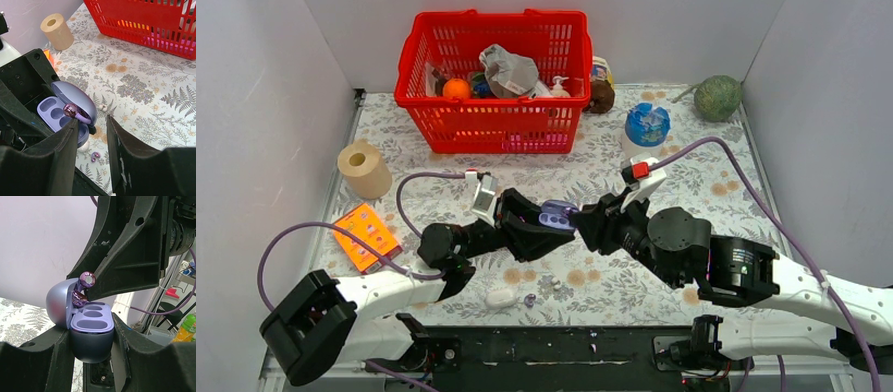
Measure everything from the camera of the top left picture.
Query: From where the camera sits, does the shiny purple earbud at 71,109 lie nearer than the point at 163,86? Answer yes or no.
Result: Yes.
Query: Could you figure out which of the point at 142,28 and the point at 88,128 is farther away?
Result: The point at 142,28.
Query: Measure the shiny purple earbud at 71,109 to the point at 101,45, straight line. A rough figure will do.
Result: 0.56 meters.
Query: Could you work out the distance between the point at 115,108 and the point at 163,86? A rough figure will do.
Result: 0.16 meters.
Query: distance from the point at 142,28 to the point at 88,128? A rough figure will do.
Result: 0.45 meters.
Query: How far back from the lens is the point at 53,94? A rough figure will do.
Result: 0.18 meters.
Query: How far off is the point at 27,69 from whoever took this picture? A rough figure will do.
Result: 0.20 meters.
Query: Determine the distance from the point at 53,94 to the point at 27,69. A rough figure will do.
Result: 0.05 meters.
